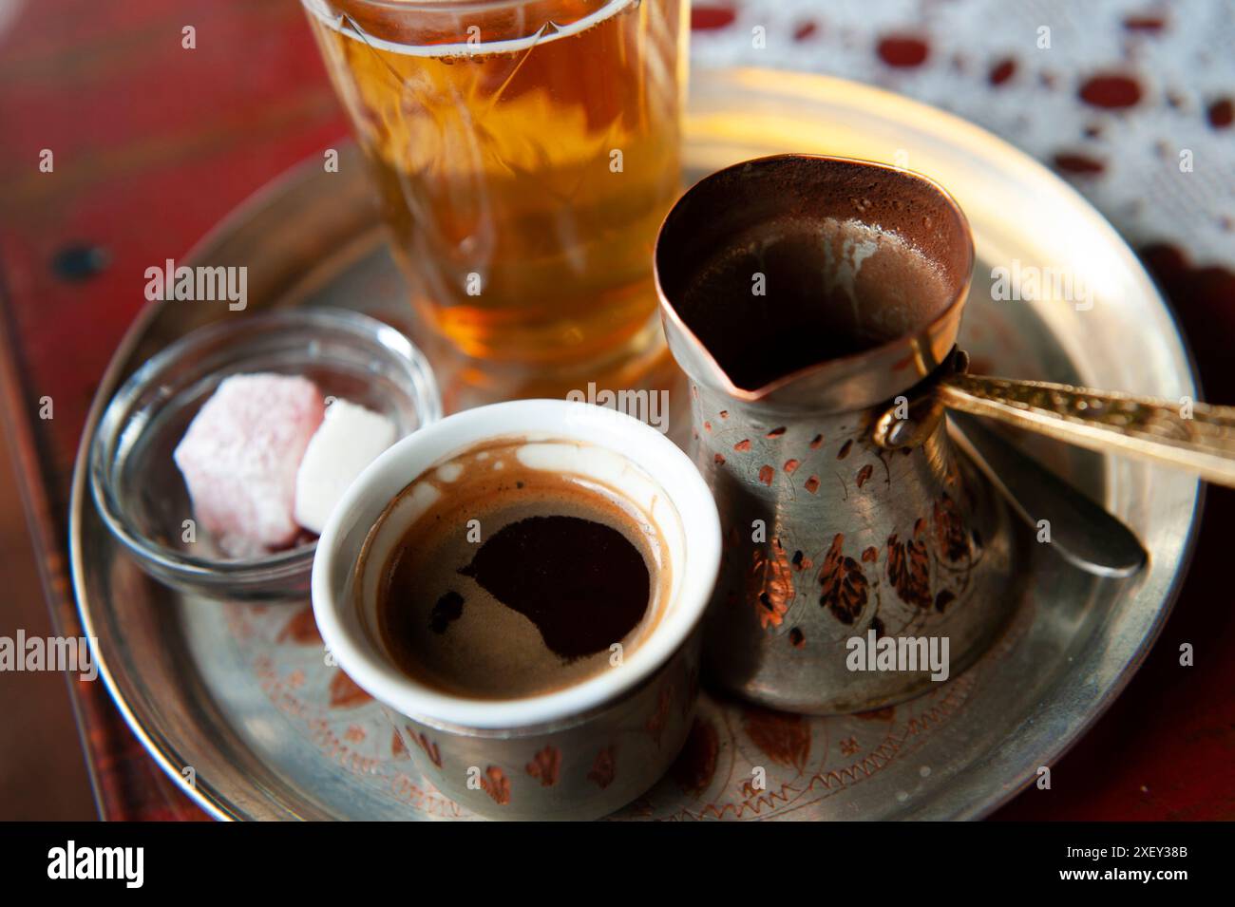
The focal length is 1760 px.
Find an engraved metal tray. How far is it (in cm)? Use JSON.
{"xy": [815, 770], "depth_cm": 29.8}
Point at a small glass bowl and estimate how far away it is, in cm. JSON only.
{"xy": [180, 398], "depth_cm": 36.4}
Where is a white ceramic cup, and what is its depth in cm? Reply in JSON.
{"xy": [564, 722], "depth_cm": 26.7}
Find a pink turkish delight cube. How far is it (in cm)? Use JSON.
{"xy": [250, 459], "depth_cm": 33.4}
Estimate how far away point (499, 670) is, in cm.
28.6
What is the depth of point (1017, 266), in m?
0.36
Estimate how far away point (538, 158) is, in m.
0.32
